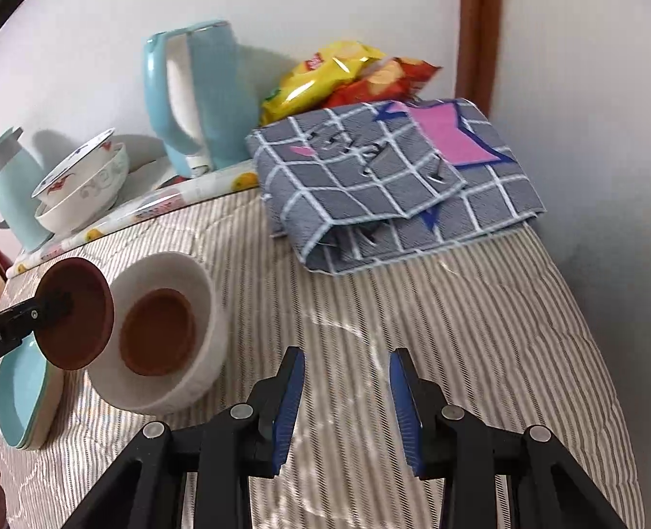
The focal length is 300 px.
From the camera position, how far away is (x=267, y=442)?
0.216 feet

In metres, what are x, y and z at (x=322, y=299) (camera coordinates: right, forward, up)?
(-0.002, 0.235, -0.028)

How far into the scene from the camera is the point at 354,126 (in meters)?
0.278

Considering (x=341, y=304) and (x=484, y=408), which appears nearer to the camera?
(x=484, y=408)

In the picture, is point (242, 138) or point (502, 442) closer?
point (502, 442)

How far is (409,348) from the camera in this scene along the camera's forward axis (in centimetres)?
20.1

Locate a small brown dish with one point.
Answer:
(76, 313)

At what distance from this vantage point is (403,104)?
0.274 meters

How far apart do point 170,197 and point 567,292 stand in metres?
0.441

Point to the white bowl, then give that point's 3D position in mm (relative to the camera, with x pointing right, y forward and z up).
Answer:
(206, 289), at (-81, 189, -16)

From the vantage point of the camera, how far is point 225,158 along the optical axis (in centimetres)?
34.3

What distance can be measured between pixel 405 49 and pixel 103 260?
55.6cm

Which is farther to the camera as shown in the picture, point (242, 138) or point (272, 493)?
point (242, 138)

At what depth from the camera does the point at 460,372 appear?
18.3cm

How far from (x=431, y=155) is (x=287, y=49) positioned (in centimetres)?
30.7

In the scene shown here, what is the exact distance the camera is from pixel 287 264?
0.858ft

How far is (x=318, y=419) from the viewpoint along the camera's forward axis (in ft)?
0.582

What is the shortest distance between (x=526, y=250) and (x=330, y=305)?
198 mm

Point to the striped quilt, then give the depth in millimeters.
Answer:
(486,338), 196 millimeters

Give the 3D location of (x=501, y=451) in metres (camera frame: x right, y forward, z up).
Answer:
(0.044, 0.055, -0.048)
